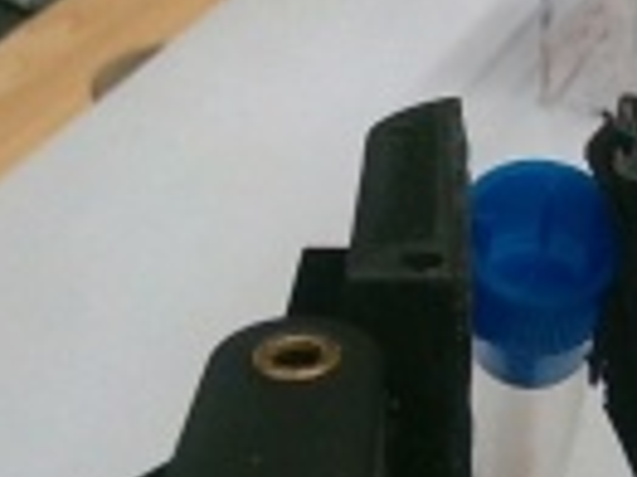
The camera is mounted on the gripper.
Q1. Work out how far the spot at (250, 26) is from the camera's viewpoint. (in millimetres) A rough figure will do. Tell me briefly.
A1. About 479 millimetres.

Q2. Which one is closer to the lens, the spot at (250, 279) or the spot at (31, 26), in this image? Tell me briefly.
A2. The spot at (250, 279) is closer to the camera.

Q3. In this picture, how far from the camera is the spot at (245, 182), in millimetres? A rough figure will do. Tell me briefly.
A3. 411 millimetres.

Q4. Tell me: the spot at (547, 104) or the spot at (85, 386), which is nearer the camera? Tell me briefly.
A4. The spot at (85, 386), I think.

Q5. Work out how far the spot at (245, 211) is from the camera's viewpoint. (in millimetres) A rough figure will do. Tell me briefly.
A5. 400 millimetres.

